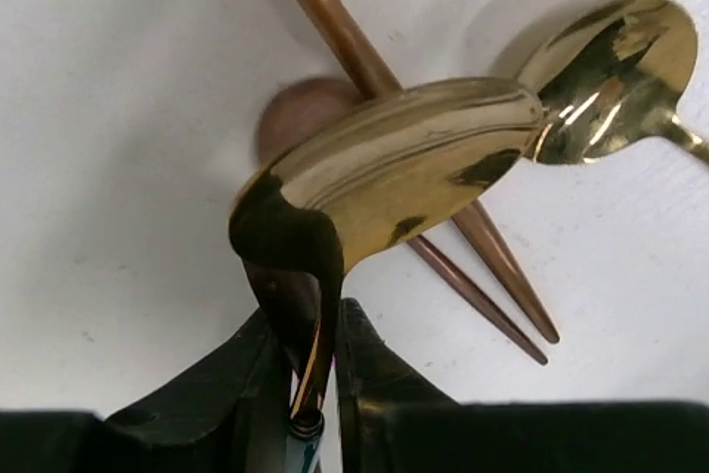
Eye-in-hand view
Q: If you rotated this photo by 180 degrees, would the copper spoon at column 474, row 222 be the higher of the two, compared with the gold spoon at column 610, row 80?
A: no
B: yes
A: B
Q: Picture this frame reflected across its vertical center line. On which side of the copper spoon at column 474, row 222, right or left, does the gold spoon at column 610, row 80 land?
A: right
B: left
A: B
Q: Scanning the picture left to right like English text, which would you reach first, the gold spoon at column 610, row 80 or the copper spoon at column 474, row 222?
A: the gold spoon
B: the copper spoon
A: B
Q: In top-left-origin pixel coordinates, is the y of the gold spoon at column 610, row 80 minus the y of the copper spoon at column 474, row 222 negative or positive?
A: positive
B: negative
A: B
